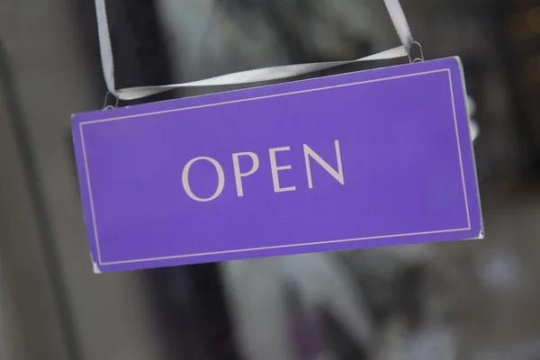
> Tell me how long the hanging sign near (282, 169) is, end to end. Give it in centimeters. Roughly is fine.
~22 cm.
